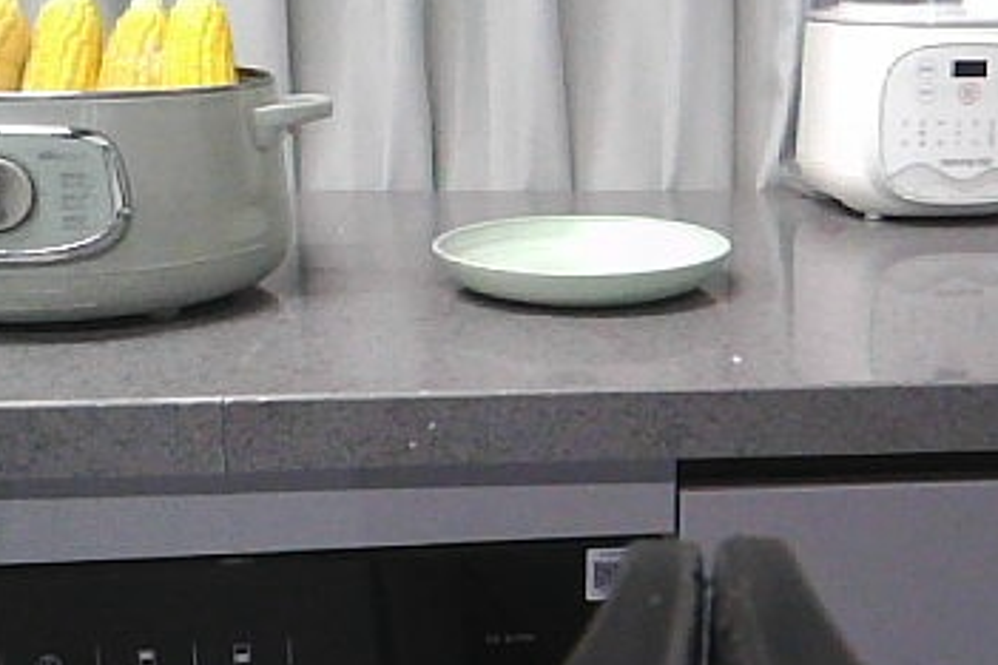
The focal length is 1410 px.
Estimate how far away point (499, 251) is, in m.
0.969
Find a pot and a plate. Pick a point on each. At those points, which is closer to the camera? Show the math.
Pot: pixel (120, 200), depth ~ 78.5 cm
Plate: pixel (581, 251), depth ~ 99.0 cm
Comparison: 78.5 < 99.0
Closer: pot
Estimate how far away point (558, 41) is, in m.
1.317
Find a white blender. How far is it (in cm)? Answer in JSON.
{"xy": [922, 120], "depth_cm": 116.8}
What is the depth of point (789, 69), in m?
1.349
